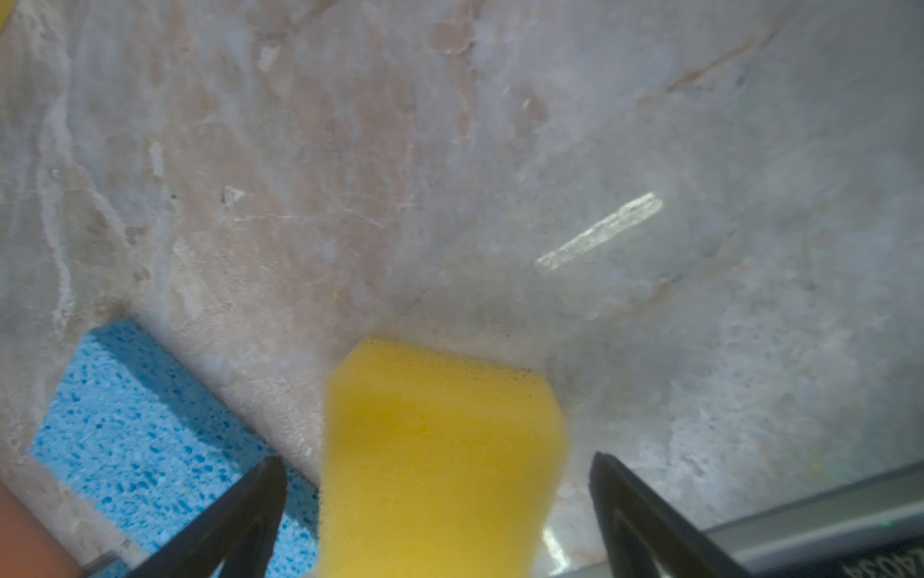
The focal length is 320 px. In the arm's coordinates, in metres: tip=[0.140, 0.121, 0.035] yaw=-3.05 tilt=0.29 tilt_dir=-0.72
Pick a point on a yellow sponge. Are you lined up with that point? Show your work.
Yellow sponge: pixel (439, 450)
Going straight down, the gripper lands at: (434, 473)
Error right in the picture ≈ 0.002 m
Error up in the picture ≈ 0.010 m
Picture right, in the arm's axes = (cos(yaw), sin(yaw)) = (cos(-3.05), sin(-3.05)) = (-0.996, -0.091)
Picture up, in the arm's axes = (-sin(yaw), cos(yaw)) = (0.091, -0.996)
Move = error right · picture right + error up · picture up = 0.002 · (-0.996, -0.091) + 0.010 · (0.091, -0.996) = (-0.001, -0.010) m
Target = tip + move = (0.140, 0.121) + (-0.001, -0.010) = (0.139, 0.111) m
Length of the move = √((-0.001)² + (-0.010)²) = 0.010 m
Lined up (within 0.02 m)? 0.010 < 0.02, so yes
